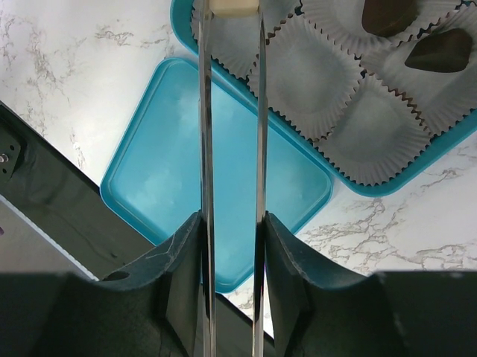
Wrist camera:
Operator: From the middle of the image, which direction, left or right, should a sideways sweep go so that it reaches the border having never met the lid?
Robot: right
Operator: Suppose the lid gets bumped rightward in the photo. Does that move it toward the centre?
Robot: yes
